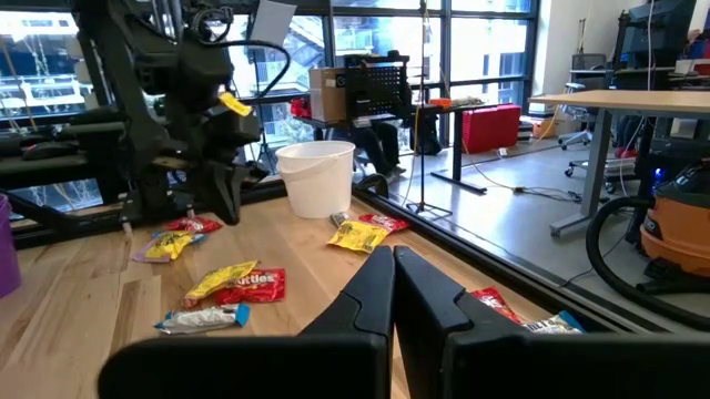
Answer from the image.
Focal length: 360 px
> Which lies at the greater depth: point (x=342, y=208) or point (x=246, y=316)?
I think point (x=342, y=208).
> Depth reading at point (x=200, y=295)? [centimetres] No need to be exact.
42 cm, roughly.
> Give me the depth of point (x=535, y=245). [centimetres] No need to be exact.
Maybe 230 cm.
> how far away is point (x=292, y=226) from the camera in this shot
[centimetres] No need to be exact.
It's about 62 cm away.
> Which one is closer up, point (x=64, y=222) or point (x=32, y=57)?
That's point (x=64, y=222).
